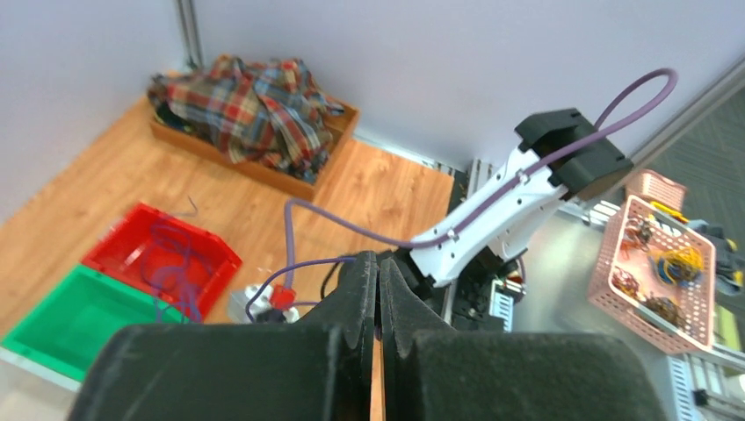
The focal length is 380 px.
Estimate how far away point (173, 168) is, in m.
0.731
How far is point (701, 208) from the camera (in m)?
2.378
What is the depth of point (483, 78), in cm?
77.5
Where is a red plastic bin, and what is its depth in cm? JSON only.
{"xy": [125, 256], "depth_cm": 60.1}
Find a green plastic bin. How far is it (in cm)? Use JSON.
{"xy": [91, 306], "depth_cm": 56.4}
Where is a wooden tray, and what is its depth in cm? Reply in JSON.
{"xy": [340, 123], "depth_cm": 85.7}
